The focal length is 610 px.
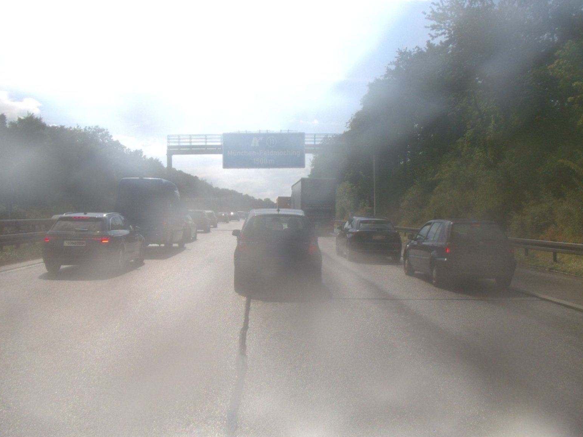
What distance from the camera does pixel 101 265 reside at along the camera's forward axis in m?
14.3

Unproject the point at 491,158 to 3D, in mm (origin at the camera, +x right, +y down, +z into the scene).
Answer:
(13466, -3837, 41418)

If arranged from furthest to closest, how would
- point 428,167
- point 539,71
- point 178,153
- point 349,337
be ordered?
point 178,153 > point 428,167 > point 539,71 > point 349,337

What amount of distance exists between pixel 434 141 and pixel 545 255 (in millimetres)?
47727

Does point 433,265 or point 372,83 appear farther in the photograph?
point 372,83

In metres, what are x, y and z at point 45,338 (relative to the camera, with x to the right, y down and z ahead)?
(-2.95, 1.38, 7.34)

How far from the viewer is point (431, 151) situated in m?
67.1

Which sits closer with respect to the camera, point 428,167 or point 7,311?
point 7,311

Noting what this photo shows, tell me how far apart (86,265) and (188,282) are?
2739 millimetres

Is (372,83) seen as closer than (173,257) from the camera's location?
No

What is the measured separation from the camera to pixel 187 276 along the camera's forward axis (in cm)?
1435

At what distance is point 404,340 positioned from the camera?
7490 mm

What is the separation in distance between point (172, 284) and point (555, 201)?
2023 cm

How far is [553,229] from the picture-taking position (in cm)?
2521

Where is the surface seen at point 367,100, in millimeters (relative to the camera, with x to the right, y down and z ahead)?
(8472, -12620, 68501)

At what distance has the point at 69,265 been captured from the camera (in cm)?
1423

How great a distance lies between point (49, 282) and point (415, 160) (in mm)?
52392

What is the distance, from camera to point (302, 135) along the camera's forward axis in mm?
59586

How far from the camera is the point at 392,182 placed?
66.8 m

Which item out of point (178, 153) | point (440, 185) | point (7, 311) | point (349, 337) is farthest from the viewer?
point (178, 153)

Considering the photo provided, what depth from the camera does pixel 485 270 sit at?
41.0 feet

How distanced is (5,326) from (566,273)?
48.1 ft

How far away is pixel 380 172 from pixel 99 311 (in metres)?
61.0
